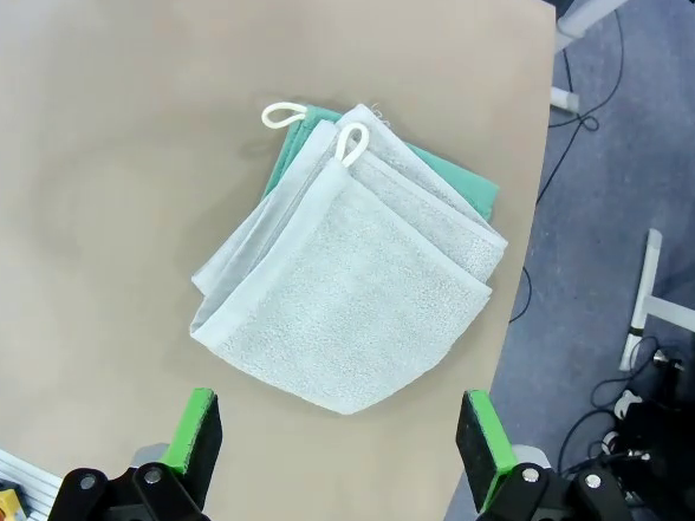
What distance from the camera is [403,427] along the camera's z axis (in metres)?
0.369

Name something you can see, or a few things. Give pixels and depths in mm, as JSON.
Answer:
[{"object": "stacked towels", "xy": [354, 301], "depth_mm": 302}]

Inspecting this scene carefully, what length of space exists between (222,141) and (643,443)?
60.54 inches

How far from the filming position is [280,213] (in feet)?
1.011

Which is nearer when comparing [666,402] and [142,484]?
[142,484]

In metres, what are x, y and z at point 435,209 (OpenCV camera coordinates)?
(0.064, -0.037, 0.305)

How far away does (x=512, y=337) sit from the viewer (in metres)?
1.289

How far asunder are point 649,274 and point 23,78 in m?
1.670

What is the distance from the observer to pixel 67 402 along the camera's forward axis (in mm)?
368

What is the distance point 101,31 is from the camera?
329mm

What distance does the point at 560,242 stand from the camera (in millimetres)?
1256

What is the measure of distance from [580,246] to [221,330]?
1.296 m

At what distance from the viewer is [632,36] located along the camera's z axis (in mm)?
1176

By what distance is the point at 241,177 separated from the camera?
1.134 ft

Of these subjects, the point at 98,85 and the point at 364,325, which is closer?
the point at 364,325

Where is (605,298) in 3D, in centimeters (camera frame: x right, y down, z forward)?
(88.2, 12.3, 127.3)

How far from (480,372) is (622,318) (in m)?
1.250

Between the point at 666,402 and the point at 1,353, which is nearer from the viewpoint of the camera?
the point at 1,353
